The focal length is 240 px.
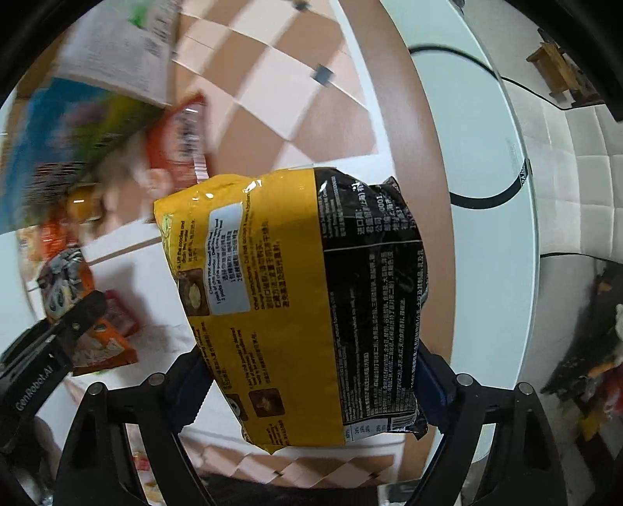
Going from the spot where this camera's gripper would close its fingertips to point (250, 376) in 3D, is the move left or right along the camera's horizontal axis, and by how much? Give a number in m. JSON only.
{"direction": "left", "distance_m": 0.023}

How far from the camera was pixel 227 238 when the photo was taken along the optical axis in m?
0.070

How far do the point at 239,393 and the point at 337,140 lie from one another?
0.150m

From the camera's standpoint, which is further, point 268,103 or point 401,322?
point 268,103

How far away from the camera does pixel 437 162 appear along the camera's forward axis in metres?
0.128

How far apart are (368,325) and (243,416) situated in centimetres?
6.6

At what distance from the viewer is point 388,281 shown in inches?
2.76

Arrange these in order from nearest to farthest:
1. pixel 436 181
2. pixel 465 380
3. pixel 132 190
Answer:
pixel 465 380, pixel 436 181, pixel 132 190

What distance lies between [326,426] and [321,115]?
17.7cm

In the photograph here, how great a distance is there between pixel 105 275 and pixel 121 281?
31mm

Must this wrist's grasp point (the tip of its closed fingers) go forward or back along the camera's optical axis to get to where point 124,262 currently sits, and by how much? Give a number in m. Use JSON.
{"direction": "forward", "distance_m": 0.050}

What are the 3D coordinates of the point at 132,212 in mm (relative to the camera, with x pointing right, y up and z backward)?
(-162, 47, -172)

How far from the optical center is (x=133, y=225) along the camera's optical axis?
17.3cm

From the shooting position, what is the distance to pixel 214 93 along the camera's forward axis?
5.73 inches

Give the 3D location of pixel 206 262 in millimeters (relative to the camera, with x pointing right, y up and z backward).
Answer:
(-32, 0, -71)

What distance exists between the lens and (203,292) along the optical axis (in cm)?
7.2

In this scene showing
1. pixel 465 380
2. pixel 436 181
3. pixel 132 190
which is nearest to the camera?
pixel 465 380

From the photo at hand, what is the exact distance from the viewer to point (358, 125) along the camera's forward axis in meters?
0.136

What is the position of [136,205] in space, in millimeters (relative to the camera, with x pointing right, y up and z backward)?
(-156, 53, -170)

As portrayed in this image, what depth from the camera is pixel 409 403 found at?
0.270 feet

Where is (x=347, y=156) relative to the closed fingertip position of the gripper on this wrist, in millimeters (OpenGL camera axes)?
(23, 105, -12)

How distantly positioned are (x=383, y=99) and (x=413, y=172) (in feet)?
0.182

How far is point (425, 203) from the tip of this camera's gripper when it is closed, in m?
0.103

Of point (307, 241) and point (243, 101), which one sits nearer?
point (307, 241)

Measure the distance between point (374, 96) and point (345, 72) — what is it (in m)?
0.029

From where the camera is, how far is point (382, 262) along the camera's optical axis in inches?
2.71

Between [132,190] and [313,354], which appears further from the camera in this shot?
[132,190]
